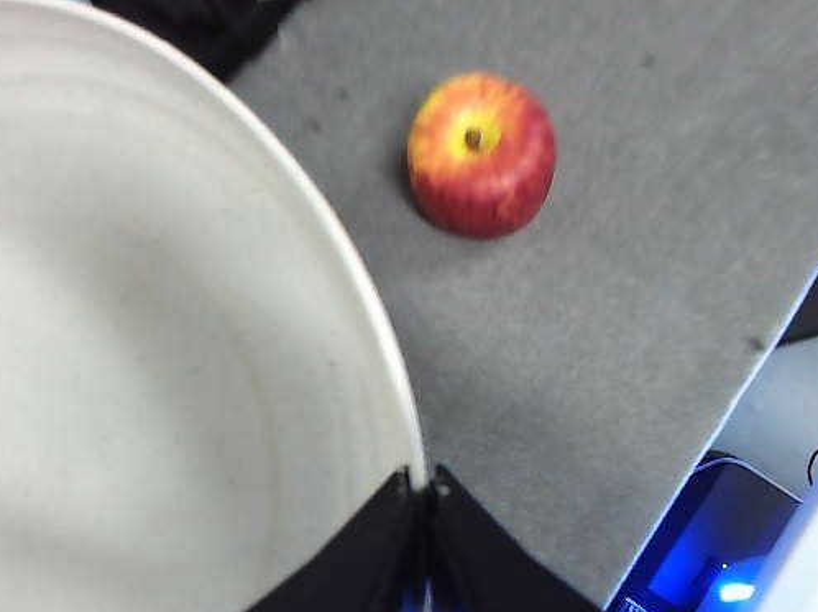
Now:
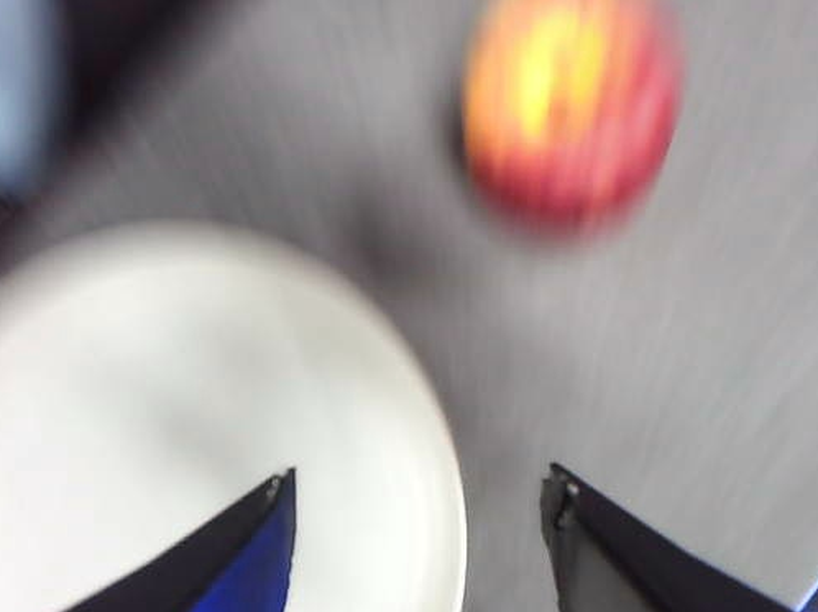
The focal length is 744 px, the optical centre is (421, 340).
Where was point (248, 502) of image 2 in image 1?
on the gripper
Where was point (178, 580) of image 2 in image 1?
on the gripper
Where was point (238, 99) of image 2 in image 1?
hidden
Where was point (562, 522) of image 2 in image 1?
on the gripper
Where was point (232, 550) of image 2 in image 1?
on the gripper
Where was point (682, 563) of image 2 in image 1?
on the gripper
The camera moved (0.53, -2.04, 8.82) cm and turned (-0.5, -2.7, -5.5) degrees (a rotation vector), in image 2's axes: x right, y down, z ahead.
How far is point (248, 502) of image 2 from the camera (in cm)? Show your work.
Match in image 1: it moves with the camera, so can't triangulate
Estimated depth ≈ 11.5 cm
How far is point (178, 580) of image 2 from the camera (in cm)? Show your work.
Match in image 1: it moves with the camera, so can't triangulate
Estimated depth ≈ 9.1 cm
